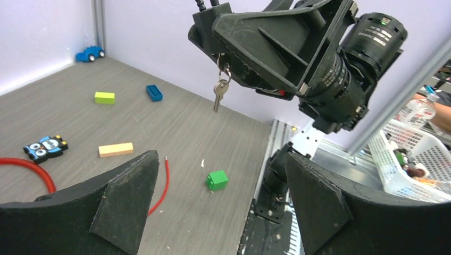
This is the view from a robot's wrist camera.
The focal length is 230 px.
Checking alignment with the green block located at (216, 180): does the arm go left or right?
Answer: left
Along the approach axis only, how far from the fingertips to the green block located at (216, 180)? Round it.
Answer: Around 17 centimeters to go.
